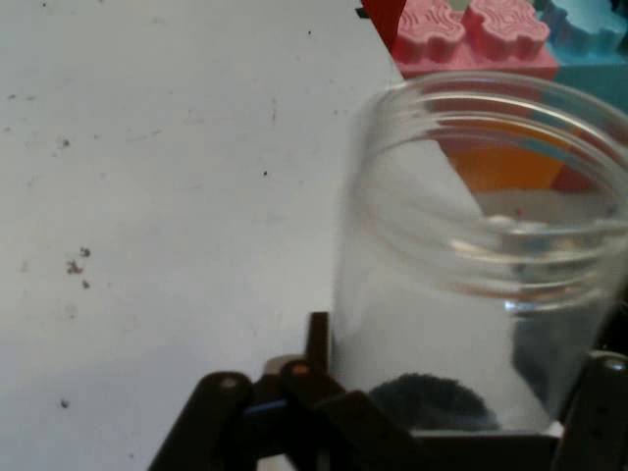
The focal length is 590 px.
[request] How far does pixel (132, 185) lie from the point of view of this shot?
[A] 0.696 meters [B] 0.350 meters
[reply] B
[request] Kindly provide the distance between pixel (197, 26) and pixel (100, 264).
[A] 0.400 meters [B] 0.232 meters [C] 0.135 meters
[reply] B
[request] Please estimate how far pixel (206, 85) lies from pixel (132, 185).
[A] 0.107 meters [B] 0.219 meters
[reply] A
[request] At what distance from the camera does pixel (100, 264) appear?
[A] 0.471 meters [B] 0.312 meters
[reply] B
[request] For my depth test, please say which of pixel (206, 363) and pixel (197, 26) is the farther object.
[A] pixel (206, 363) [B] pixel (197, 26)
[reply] B
